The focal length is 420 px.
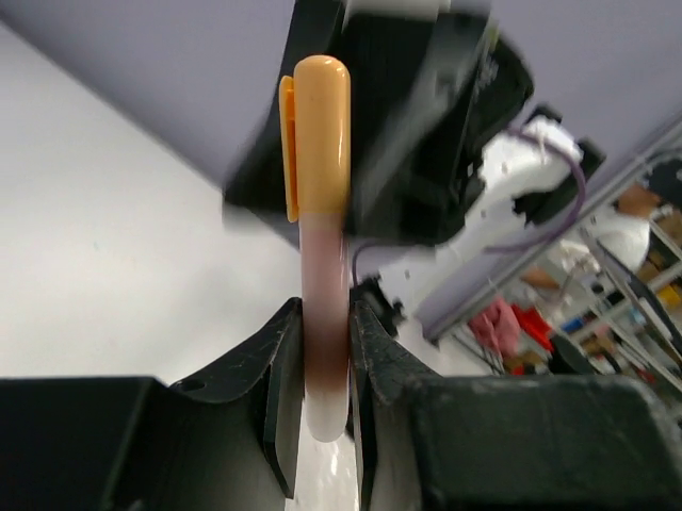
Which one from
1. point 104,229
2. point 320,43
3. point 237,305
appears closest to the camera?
point 320,43

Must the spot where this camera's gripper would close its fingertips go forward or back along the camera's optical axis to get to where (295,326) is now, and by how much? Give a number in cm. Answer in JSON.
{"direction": "back", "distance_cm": 3.6}

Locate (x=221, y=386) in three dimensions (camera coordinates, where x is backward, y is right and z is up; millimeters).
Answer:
(-74, -22, -22)

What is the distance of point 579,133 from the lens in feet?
2.344

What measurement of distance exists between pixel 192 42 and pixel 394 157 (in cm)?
71.6

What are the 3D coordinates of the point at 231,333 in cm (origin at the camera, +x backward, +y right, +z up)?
(-52.5, -14.1, -9.1)

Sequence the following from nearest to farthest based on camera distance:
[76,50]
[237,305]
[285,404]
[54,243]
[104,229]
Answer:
1. [285,404]
2. [54,243]
3. [104,229]
4. [237,305]
5. [76,50]

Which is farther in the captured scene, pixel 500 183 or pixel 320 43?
pixel 500 183

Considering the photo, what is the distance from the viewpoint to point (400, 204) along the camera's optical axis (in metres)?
0.173

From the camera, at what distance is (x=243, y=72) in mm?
718

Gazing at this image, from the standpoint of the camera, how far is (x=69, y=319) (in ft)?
1.282

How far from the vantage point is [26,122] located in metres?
0.535

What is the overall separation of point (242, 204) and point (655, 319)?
77.1 cm

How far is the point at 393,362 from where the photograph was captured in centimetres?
8.8

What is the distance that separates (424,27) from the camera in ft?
0.544

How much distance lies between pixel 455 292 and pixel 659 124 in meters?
0.458

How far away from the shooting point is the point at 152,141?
0.720m

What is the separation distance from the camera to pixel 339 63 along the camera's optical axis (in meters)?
0.113

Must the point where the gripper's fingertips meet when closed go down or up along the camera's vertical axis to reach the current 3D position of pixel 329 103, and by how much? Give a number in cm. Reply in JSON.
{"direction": "up", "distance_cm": 5.9}

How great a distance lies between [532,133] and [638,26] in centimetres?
42.1

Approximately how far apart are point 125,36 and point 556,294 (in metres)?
0.988

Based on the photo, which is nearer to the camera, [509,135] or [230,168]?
[509,135]

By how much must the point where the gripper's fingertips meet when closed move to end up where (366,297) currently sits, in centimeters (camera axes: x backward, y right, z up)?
(-38.1, 3.4, -2.9)

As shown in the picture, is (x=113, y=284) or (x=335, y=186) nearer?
(x=335, y=186)

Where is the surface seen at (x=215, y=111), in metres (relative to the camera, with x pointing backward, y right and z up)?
(-0.751, -0.232, 0.273)

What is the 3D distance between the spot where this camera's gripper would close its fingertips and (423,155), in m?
0.079
